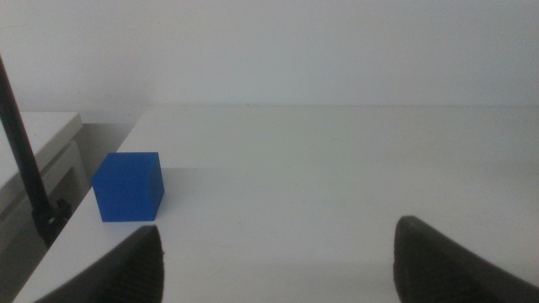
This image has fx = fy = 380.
Which way is the blue cube at <128, 187> from the gripper, left or right? Reply in plain English.
Horizontally, the blue cube at <128, 187> is offset from the gripper to the left.
What forward distance along the tool axis separates the fingertips from the blue cube at <128, 187>? (in cm) Reply in plain English.
Along the gripper's pointing direction, the blue cube at <128, 187> lies ahead of the fingertips by 22.8 cm.
